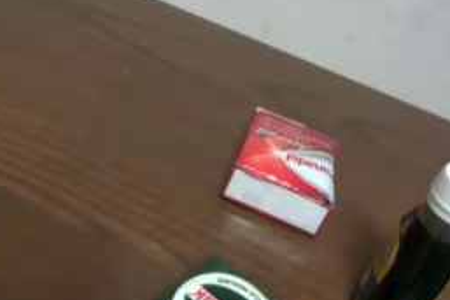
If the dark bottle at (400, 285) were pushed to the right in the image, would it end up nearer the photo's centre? no
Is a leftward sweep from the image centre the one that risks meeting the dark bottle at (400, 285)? no
